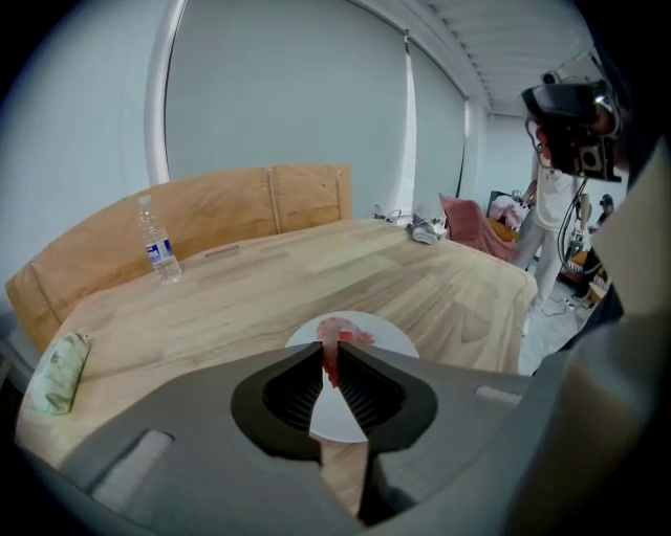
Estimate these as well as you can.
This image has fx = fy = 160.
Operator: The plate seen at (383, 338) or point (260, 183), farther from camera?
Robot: point (260, 183)
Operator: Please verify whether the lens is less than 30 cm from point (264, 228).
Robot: no
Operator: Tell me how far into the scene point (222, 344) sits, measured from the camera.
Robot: That's 18.2 cm.
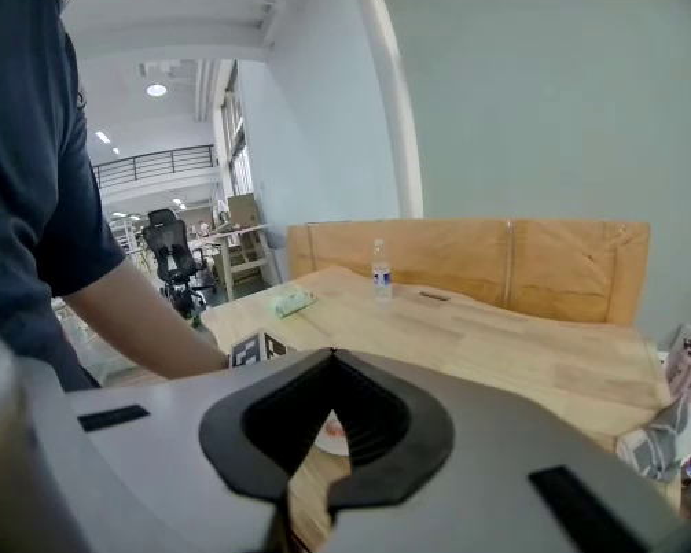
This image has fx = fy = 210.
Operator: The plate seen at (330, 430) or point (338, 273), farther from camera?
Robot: point (338, 273)
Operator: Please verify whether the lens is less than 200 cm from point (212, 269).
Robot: no
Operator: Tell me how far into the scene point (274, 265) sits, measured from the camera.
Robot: That's 190.4 cm.
